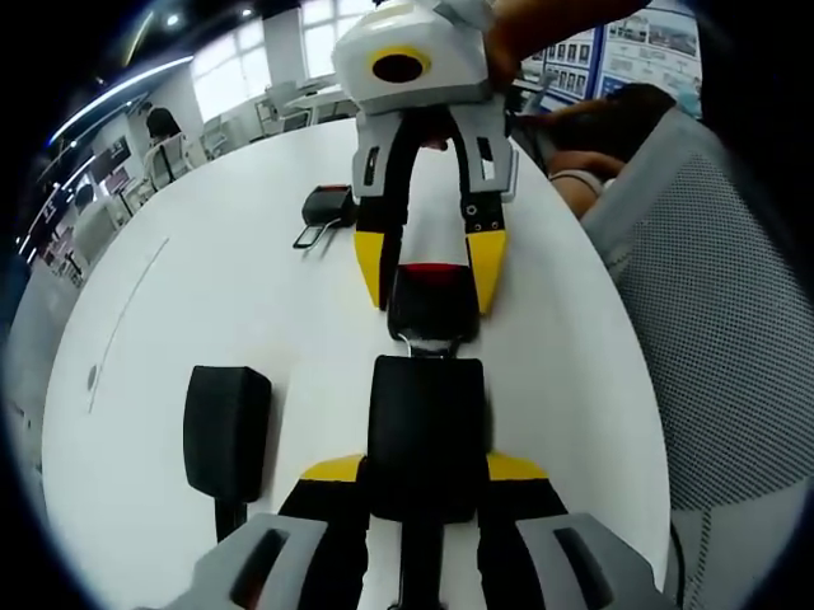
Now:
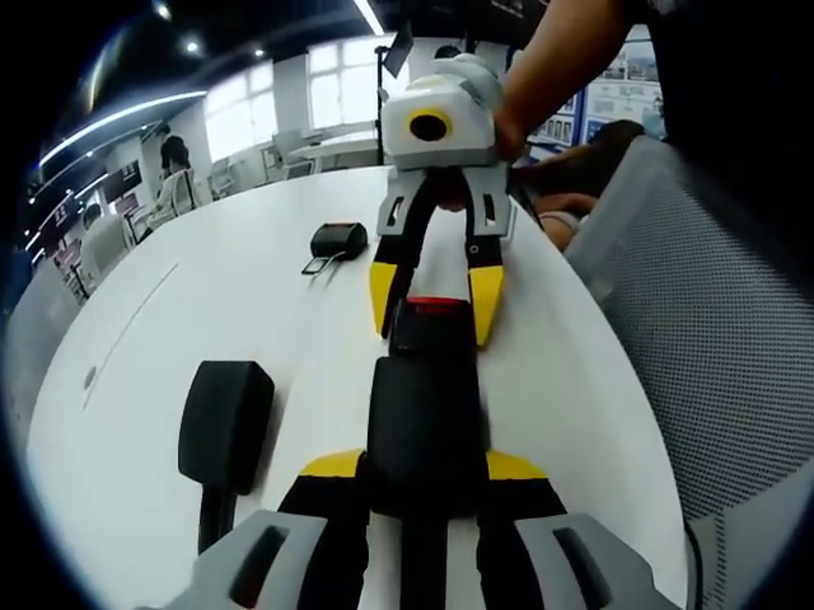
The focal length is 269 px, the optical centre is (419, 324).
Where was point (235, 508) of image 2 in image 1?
[247, 510]
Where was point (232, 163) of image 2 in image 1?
[224, 120]
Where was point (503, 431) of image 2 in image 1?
[509, 431]
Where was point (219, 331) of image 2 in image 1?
[212, 316]
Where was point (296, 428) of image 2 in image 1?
[298, 427]
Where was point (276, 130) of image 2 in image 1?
[270, 83]
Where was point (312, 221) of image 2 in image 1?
[306, 181]
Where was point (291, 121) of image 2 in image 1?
[285, 73]
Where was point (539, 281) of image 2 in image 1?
[554, 254]
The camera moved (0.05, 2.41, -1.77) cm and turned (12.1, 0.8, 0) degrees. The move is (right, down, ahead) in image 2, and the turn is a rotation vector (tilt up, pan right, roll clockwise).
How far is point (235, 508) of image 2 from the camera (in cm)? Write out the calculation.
Match in image 1: (247, 510)
Lens distortion: too large to triangulate
Estimated depth: about 9.2 cm
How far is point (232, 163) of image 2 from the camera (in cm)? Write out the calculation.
Match in image 1: (224, 120)
Lens distortion: too large to triangulate
Estimated depth: about 300.8 cm
